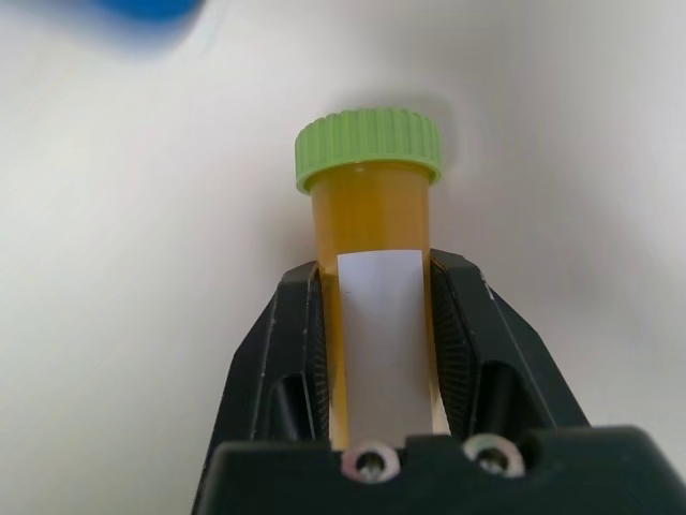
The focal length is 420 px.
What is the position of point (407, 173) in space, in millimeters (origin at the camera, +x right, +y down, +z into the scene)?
(15, -17, 89)

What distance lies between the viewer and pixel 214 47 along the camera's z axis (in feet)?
0.36

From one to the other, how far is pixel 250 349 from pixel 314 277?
25 mm

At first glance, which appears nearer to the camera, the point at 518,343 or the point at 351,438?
the point at 518,343

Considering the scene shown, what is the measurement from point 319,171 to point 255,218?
0.02m

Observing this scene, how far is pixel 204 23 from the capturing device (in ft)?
0.37

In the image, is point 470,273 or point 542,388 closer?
point 542,388

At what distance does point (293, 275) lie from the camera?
0.300ft

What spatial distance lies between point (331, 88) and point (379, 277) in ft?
0.17

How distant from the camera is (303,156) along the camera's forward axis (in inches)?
3.60

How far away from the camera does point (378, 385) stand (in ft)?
0.28

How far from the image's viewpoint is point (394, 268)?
86 mm

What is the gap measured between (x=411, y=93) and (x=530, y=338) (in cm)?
6.8

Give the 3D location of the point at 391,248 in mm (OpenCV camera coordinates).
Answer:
(11, -2, 86)

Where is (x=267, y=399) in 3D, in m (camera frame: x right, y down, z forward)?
(-0.010, 0.021, 0.062)

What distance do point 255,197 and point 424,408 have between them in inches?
2.44

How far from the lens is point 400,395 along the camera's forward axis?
86 millimetres

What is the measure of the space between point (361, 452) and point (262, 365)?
0.02 metres

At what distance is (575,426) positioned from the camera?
59 mm

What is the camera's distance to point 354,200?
0.285ft
